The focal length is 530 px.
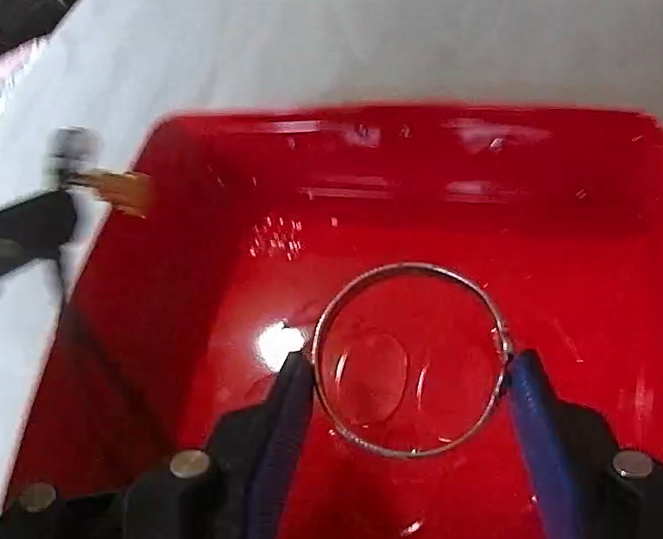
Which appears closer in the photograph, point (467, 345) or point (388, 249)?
point (467, 345)

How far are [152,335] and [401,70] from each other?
223mm

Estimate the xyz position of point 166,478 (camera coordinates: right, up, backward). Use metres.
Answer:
(-0.028, -0.035, -0.081)

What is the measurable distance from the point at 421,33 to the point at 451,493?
292mm

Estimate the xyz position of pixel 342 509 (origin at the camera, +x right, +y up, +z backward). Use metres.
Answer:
(0.002, -0.103, -0.211)

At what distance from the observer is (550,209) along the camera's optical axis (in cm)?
23.7

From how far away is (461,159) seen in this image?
0.764 feet

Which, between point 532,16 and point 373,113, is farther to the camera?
point 532,16

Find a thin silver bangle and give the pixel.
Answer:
(412,270)

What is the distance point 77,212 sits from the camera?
0.158 m

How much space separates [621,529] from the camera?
6.2 cm

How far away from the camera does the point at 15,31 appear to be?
1.869m

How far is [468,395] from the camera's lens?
0.710 feet

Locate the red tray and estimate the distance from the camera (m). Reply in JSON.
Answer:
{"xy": [412, 188], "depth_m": 0.259}

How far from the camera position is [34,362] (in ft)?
1.015

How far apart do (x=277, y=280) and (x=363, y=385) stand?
0.248 feet

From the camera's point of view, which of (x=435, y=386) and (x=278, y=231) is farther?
(x=278, y=231)

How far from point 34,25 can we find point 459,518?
241.9 centimetres

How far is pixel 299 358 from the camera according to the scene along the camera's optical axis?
0.402 ft
